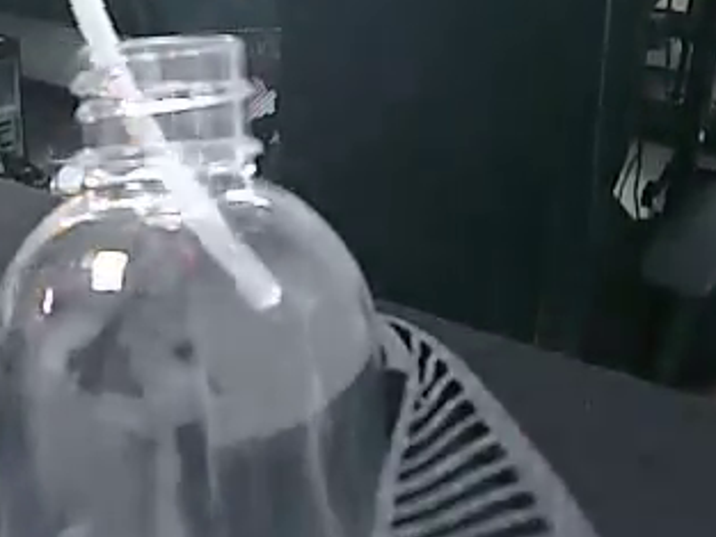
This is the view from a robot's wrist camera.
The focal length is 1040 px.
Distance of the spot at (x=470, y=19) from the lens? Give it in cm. About 80.3 cm.
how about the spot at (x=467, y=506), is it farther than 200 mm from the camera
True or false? False.
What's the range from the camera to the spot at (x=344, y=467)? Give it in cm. About 13.1 cm.
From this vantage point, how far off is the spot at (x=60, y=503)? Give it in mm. About 125 mm.
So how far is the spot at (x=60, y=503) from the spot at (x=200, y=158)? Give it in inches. About 1.8 in.
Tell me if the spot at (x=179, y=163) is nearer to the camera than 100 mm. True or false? False.
